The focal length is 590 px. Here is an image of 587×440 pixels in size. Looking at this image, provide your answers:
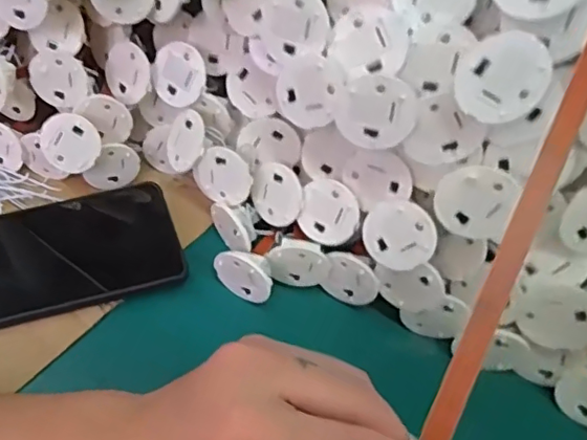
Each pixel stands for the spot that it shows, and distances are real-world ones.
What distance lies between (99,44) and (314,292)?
0.735 feet

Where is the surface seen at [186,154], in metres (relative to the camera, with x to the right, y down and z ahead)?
(-0.071, -0.042, 0.378)

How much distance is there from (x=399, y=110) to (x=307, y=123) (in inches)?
2.00

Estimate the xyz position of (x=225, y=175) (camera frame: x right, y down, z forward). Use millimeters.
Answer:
(-45, -28, 373)

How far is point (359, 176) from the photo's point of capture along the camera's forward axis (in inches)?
14.08

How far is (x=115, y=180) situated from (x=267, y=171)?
0.106 m

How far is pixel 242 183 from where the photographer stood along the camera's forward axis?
37.1 centimetres

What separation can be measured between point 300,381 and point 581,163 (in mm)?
218

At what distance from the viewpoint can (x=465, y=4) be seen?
0.322m

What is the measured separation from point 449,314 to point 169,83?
0.221 meters

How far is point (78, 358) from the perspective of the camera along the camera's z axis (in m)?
0.337

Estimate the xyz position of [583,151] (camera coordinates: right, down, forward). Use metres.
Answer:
(0.145, -0.034, 0.361)

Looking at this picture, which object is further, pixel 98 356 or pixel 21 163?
pixel 21 163

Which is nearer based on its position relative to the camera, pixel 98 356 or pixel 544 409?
pixel 98 356

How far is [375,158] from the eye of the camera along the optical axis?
34.8cm

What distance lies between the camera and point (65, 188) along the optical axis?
389 mm

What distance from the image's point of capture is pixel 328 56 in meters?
0.328

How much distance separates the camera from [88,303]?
0.348m

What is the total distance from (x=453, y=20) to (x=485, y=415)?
0.218m

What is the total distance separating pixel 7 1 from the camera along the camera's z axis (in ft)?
1.076
